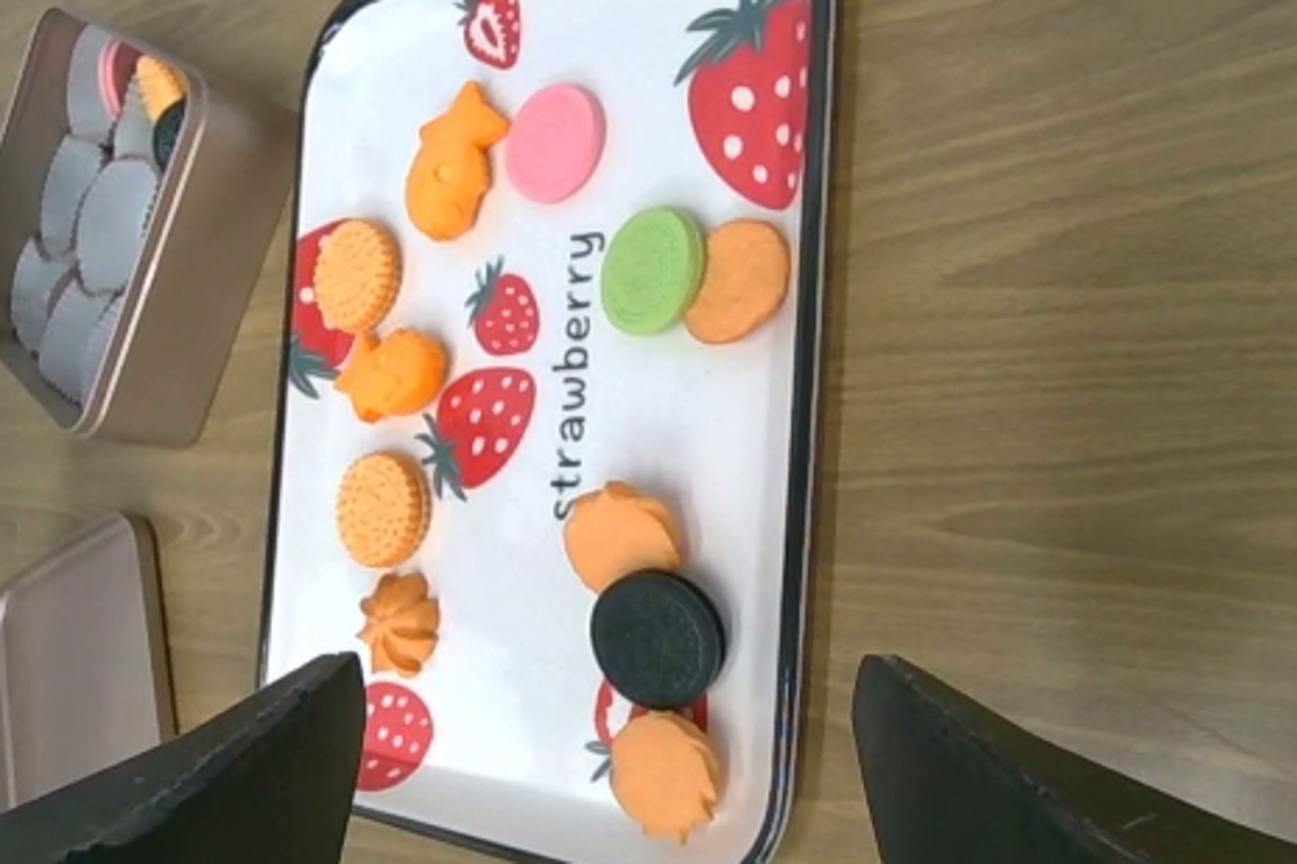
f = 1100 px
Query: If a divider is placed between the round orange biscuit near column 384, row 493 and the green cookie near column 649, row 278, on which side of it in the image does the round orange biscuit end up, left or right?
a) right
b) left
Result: b
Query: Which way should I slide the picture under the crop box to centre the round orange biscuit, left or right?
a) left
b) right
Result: b
